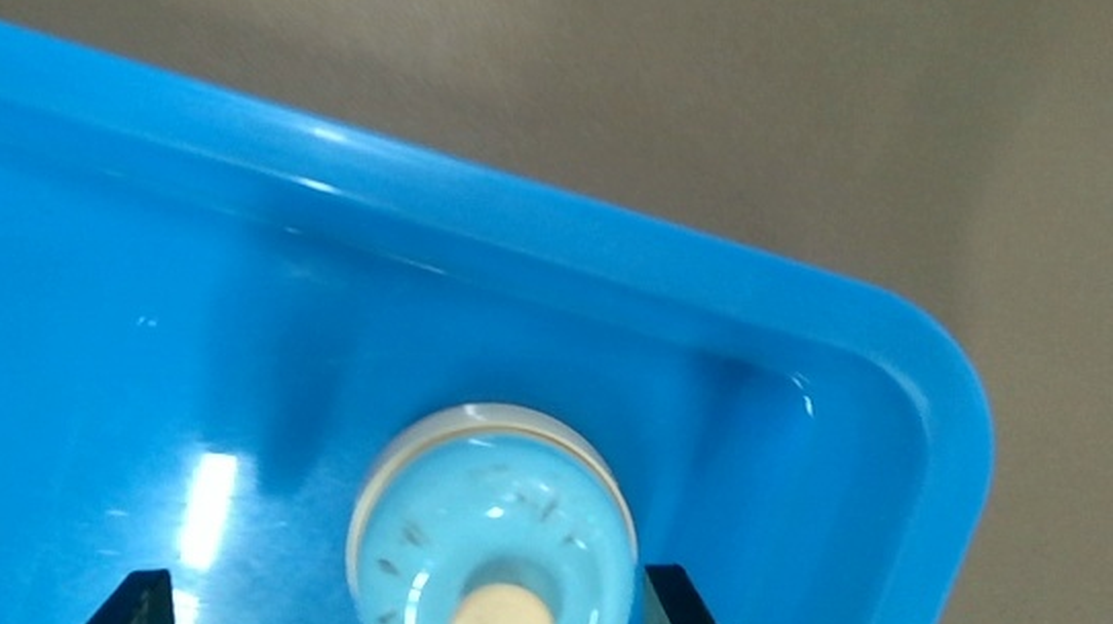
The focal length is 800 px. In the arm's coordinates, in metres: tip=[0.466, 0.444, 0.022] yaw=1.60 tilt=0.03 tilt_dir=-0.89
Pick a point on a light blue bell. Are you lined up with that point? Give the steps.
Light blue bell: at (493, 588)
Spot straight below the gripper: (407, 581)
Error right in the picture ≈ 0.017 m
Error up in the picture ≈ 0.007 m
Picture right, in the arm's axes = (cos(yaw), sin(yaw)) = (cos(1.60), sin(1.60)) = (-0.029, 1.000)
Picture up, in the arm's axes = (-sin(yaw), cos(yaw)) = (-1.000, -0.029)
Move = error right × picture right + error up × picture up = 0.017 × (-0.029, 1.000) + 0.007 × (-1.000, -0.029) = (-0.007, 0.017) m
Goal = tip + move = (0.466, 0.444) + (-0.007, 0.017) = (0.459, 0.461) m
Length of the move = √((-0.007)² + 0.017²) = 0.018 m
Lined up (within 0.02 m)? 0.018 < 0.02, so yes
